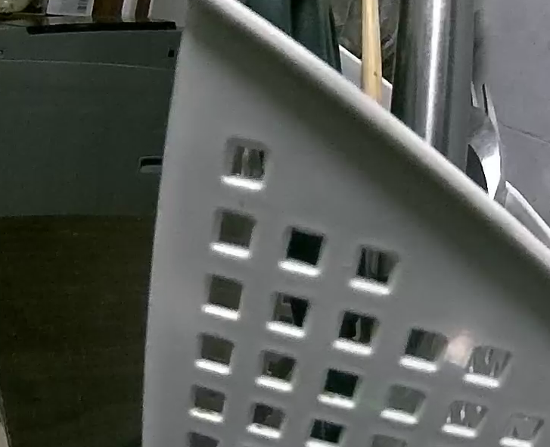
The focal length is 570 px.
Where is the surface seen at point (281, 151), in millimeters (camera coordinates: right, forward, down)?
(1, 77, -10)

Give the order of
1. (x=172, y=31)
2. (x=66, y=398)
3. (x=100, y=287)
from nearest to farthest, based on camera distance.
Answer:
(x=66, y=398) → (x=100, y=287) → (x=172, y=31)

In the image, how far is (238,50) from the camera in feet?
0.25

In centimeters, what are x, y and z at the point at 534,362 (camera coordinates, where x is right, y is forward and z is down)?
(3.9, 7.8, 2.1)

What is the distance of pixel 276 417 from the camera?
0.09 meters

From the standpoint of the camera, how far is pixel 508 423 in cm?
8.2

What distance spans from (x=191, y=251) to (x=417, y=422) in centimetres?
4.5

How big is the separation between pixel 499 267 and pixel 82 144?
43.20 inches

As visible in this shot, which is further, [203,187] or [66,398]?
[66,398]

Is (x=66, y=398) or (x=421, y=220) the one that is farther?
(x=66, y=398)

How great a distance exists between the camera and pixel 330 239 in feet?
0.26

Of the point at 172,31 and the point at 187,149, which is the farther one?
the point at 172,31

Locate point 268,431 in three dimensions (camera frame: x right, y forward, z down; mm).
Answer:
(-2, 93, 36)

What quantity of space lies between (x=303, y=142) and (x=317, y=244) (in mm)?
15

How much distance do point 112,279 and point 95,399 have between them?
13.1 centimetres

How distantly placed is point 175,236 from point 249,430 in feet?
0.12

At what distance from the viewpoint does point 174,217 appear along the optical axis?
85 mm

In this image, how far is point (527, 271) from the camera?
7.4 centimetres

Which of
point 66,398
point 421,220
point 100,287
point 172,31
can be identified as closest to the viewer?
point 421,220

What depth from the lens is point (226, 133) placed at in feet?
0.26

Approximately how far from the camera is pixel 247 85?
3.00 inches

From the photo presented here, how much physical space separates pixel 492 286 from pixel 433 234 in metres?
0.01

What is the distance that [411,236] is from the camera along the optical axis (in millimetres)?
76
